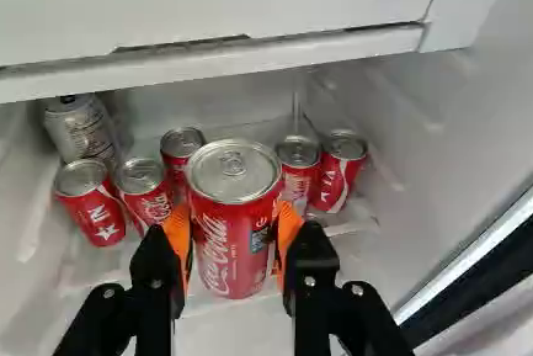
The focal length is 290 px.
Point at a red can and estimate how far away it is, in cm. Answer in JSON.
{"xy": [344, 150], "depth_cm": 33.8}
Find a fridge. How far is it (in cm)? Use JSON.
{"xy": [424, 6], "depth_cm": 19.3}
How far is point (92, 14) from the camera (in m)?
0.147
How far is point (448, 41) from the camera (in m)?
0.217
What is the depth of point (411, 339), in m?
0.353
